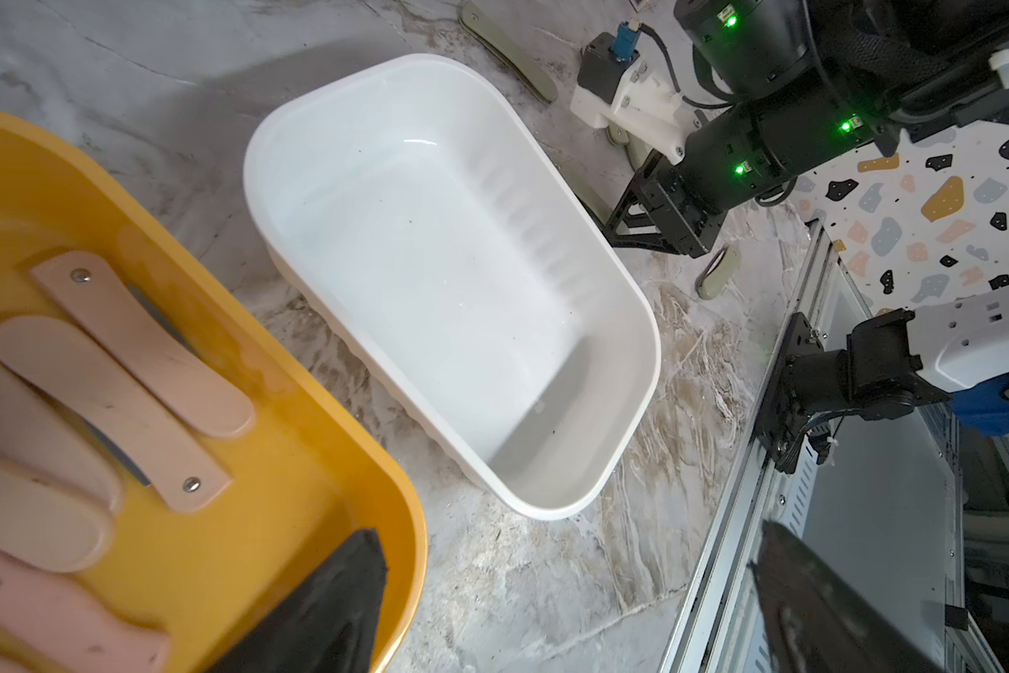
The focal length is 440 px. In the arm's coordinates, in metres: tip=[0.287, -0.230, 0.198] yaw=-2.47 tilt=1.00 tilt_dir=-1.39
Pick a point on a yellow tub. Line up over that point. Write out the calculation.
Yellow tub: pixel (388, 503)
Going straight down, the gripper lands at: (405, 514)
Gap right in the image ≈ -0.003 m
Gap up in the image ≈ 0.004 m
Image right, in the arm's axes = (cos(yaw), sin(yaw)) = (cos(-2.47), sin(-2.47)) = (-0.783, -0.622)
Image up, in the arm's axes = (-sin(yaw), cos(yaw)) = (0.622, -0.783)
Move = gap right × image right + gap up × image up = -0.003 × (-0.783, -0.622) + 0.004 × (0.622, -0.783) = (0.005, -0.001) m
Target = tip + move = (0.287, -0.230) + (0.005, -0.001) = (0.292, -0.231) m
Distance to move = √(0.005² + (-0.001)²) = 0.005 m
Lined up before the move (within 0.02 m)? 0.005 < 0.02, so yes
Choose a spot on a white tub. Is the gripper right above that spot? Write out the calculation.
White tub: pixel (643, 312)
Going straight down, the gripper lands at: (405, 514)
Gap right in the image ≈ 0.150 m
Gap up in the image ≈ 0.115 m
Image right, in the arm's axes = (cos(yaw), sin(yaw)) = (cos(-2.47), sin(-2.47)) = (-0.783, -0.622)
Image up, in the arm's axes = (-sin(yaw), cos(yaw)) = (0.622, -0.783)
Move = gap right × image right + gap up × image up = 0.150 × (-0.783, -0.622) + 0.115 × (0.622, -0.783) = (-0.046, -0.183) m
Target = tip + move = (0.287, -0.230) + (-0.046, -0.183) = (0.241, -0.413) m
Distance to move = √((-0.046)² + (-0.183)²) = 0.189 m
Lined up (within 0.02 m)? 0.189 ≥ 0.02, so no
